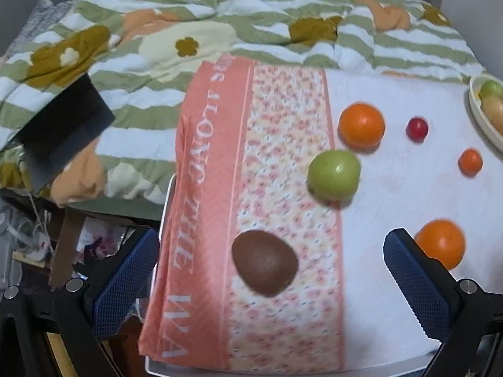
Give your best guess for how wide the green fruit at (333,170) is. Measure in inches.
2.1 inches
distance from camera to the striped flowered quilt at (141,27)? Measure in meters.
0.708 meters
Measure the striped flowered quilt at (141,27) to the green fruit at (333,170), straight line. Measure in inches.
30.7 inches
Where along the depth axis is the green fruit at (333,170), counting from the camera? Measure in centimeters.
25.3 centimeters
